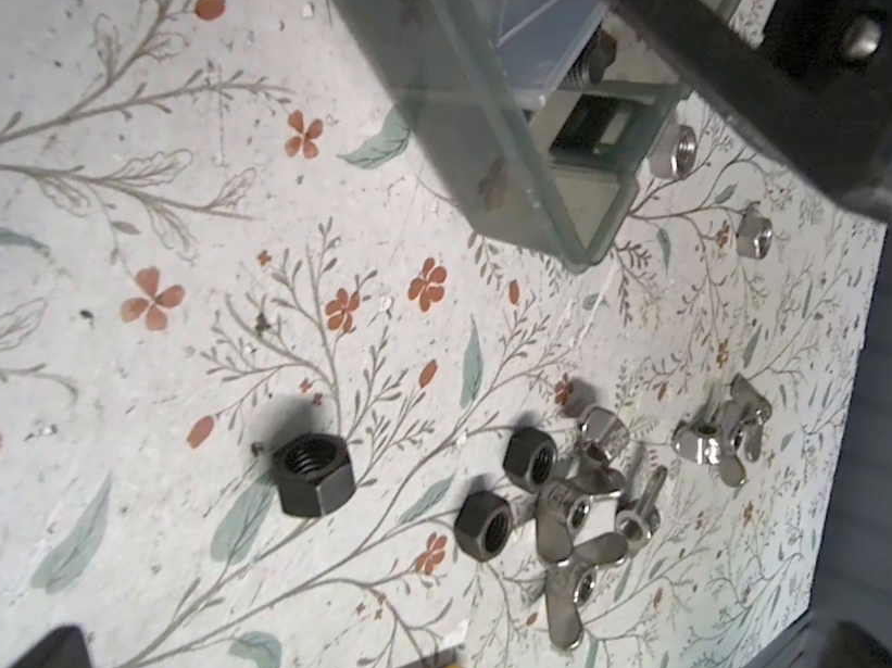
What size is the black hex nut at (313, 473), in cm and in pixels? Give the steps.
Actual span ≈ 2.3 cm
Edge pixels: (306, 435), (321, 516)
Apparent span = √((321 - 306)² + (516 - 435)²) = 82 px
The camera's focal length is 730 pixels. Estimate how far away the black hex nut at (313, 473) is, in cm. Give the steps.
Distance = focal length · actual span / apparent span = 730 · 2.3 / 82 = 20.5 cm
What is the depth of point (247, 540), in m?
0.202
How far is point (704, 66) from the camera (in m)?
0.136
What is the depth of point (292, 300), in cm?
20.0
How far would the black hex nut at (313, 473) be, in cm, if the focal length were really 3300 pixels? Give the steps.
Distance = focal length · actual span / apparent span = 3300 · 2.3 / 82 = 92.6 cm
